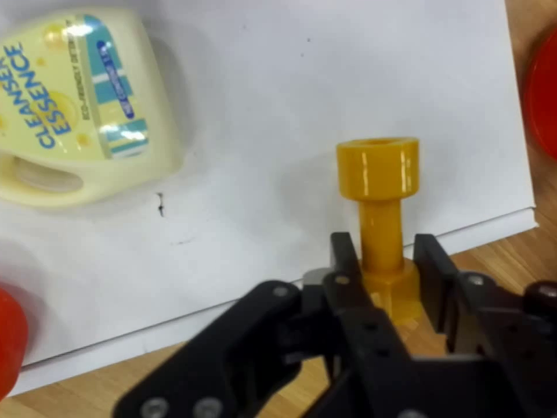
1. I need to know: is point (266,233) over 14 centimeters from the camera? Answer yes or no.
yes
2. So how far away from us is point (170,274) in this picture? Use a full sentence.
Measured from the camera, point (170,274) is 18.4 centimeters away.
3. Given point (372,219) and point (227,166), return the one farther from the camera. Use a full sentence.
Given point (372,219) and point (227,166), the farther one from the lens is point (227,166).
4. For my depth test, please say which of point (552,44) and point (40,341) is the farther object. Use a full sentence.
Comparing how far point (552,44) and point (40,341) are from the camera, the farther is point (552,44).
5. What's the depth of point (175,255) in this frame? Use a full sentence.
The photo places point (175,255) at a depth of 18.2 centimeters.
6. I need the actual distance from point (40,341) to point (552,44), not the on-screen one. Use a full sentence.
The vector from point (40,341) to point (552,44) has a length of 33.4 centimeters.
